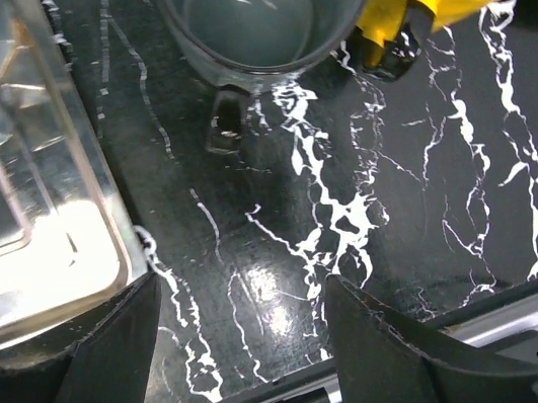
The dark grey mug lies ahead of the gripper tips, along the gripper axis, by 16.3 cm.
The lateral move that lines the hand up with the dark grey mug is 0.5 cm to the right.
